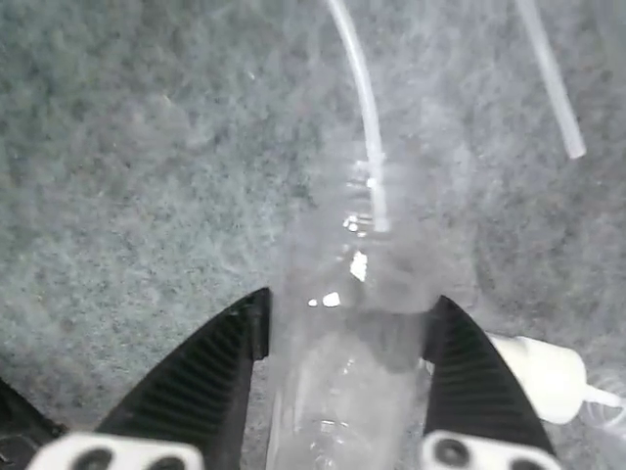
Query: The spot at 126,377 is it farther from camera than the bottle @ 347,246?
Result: yes
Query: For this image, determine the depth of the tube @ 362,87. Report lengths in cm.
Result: about 11.6 centimeters
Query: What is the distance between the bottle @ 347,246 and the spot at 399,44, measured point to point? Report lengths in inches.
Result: about 2.1 inches
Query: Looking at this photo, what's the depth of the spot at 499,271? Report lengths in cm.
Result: about 14.1 centimeters
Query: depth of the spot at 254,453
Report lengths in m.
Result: about 0.165 meters
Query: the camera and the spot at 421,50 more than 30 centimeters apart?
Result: no
